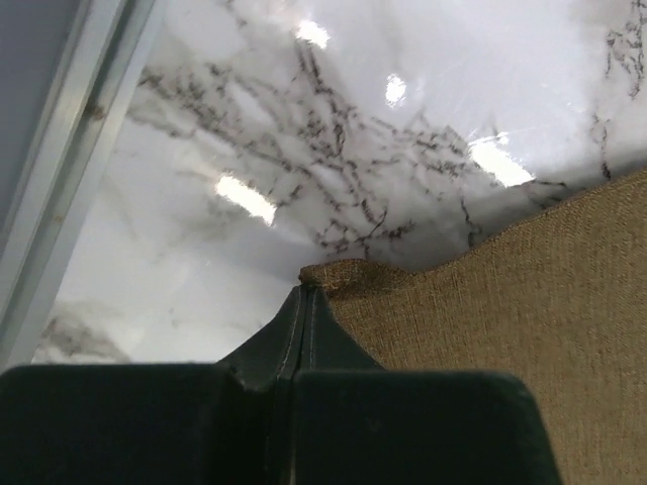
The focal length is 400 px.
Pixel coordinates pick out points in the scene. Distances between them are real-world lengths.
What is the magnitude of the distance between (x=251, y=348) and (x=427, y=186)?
0.087m

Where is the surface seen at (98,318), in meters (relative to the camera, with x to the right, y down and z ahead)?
(-0.099, 0.031, 0.170)

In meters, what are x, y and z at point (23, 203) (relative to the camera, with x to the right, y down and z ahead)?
(-0.123, -0.018, 0.159)

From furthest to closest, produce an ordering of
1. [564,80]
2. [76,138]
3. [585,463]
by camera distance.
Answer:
1. [585,463]
2. [76,138]
3. [564,80]

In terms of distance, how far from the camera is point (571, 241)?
143 mm

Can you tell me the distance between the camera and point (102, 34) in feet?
0.438

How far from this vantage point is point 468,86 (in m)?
0.128

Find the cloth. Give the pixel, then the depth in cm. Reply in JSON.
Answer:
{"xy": [526, 333], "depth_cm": 15.8}

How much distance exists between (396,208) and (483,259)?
3.8 cm

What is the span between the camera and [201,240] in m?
0.153

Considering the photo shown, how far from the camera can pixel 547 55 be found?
12.4 cm

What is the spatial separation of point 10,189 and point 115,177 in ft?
0.170

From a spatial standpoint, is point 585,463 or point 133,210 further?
point 585,463

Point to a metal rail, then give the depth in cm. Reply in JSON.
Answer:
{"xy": [61, 172], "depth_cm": 15.2}

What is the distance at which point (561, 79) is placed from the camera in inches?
4.97

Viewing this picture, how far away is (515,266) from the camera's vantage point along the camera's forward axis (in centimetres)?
14.8

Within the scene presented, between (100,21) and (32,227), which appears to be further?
(32,227)

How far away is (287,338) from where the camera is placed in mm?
94

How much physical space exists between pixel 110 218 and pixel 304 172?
0.078m
